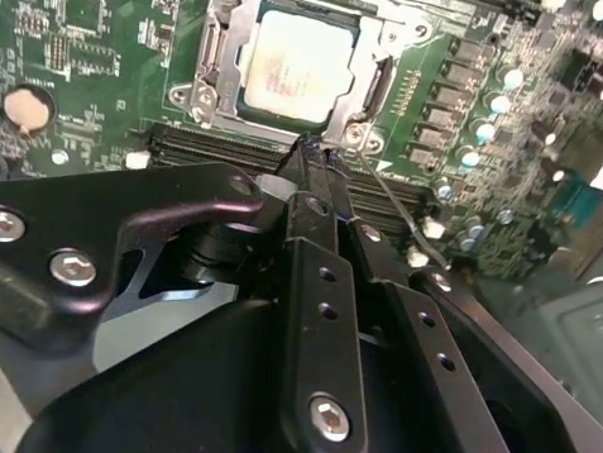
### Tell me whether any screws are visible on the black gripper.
Yes, there are silver screws on the gripper.

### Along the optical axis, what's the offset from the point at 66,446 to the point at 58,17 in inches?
Around 6 in.

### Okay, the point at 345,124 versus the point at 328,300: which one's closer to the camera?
The point at 328,300.

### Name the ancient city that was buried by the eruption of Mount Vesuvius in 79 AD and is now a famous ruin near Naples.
Pompeii

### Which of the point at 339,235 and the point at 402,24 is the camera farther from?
The point at 402,24.

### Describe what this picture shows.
A black mechanical gripper reaches over a green computer motherboard with a metallic processor seated in its socket.

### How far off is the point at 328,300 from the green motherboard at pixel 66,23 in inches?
Around 7 in.

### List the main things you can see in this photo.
Black gripper, circuit board, processor, memory slots, screws

